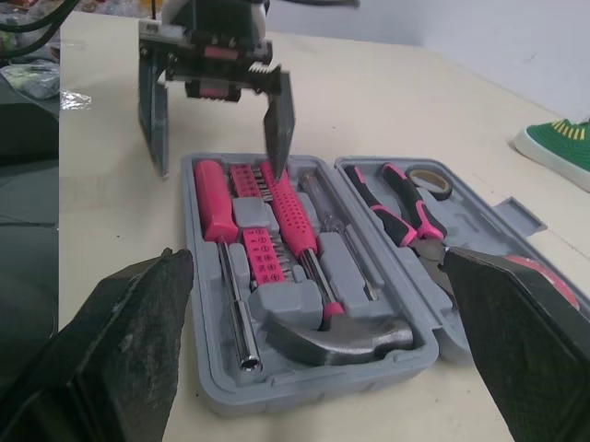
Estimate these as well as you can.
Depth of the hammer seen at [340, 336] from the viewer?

The camera is 0.183 metres from the hammer seen at [340, 336].

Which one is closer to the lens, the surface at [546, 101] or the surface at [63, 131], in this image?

That's the surface at [63, 131].

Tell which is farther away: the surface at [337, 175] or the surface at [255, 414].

The surface at [337, 175] lies farther out.

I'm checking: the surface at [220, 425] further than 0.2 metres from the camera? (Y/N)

N.

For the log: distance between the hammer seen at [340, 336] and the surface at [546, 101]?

My estimate is 0.729 metres.

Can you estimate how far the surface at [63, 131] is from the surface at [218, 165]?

Approximately 0.148 metres.

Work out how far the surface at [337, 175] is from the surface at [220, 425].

Roughly 0.205 metres in a straight line.

